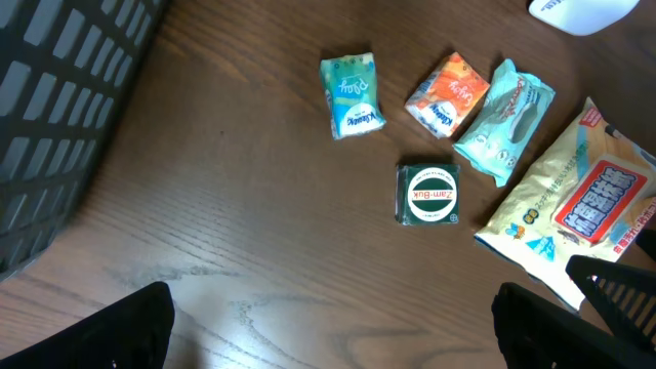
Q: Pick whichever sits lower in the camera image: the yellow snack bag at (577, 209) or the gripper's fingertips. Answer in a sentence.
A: The gripper's fingertips are lower in the camera image.
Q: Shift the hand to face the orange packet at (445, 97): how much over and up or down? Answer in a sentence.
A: Move 11.4 cm right and 0.5 cm up to align with the orange packet at (445, 97).
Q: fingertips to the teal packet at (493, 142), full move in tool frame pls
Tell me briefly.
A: Move 16.7 cm right, 3.8 cm down and 25.4 cm forward.
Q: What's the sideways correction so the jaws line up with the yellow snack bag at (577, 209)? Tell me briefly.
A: Probably 25.9 cm right.
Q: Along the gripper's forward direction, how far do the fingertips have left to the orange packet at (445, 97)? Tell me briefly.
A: 26.5 cm or so.
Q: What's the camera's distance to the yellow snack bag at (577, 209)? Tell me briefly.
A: About 34.6 cm.
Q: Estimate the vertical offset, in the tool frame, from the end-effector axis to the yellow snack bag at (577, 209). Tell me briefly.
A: Shift 10.3 cm down.
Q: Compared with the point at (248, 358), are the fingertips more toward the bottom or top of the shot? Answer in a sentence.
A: The fingertips are closer to the top edge than the point at (248, 358).
